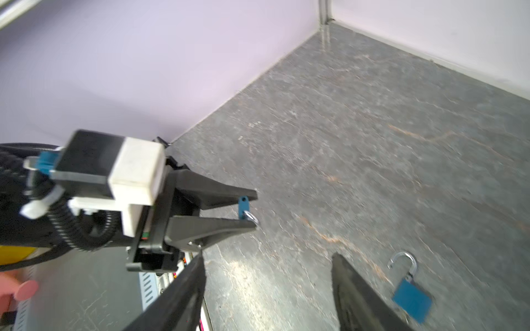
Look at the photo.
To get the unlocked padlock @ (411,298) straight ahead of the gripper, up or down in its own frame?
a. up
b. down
b

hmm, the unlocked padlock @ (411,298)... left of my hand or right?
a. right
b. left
a

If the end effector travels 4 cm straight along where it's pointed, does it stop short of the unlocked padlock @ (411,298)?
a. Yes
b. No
a

